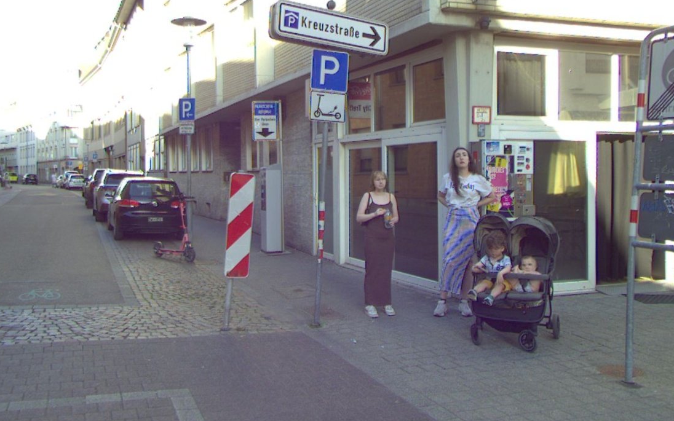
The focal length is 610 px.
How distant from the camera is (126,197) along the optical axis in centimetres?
1332

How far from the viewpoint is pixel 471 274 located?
604 cm

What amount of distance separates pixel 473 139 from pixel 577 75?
18487 mm

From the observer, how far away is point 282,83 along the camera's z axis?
11.4 metres

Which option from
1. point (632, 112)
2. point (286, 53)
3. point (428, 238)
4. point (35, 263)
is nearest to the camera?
point (632, 112)

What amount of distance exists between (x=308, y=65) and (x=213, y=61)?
10.0 metres

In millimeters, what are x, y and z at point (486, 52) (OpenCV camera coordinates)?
(1728, -1780, 7231)

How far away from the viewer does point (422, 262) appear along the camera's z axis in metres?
10.6

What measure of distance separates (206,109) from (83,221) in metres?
4.79

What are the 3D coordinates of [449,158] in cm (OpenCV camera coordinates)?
(122, -55, 682)

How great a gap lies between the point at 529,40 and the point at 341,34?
267 cm

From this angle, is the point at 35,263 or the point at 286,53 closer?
the point at 35,263

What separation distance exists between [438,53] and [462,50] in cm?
34

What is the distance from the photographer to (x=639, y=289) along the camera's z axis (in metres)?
8.08

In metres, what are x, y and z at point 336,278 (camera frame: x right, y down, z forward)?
(-0.03, 0.92, 8.66)

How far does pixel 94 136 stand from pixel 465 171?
62.1 metres

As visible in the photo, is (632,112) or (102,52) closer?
(632,112)

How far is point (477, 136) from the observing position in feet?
22.9

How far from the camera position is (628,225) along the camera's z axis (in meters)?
4.94

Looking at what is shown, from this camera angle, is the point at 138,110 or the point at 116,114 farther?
the point at 116,114

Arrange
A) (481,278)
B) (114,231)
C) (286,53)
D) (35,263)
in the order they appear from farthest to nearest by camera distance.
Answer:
(114,231) → (286,53) → (35,263) → (481,278)

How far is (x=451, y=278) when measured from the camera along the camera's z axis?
681 cm

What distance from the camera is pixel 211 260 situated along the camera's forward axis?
19.3 ft
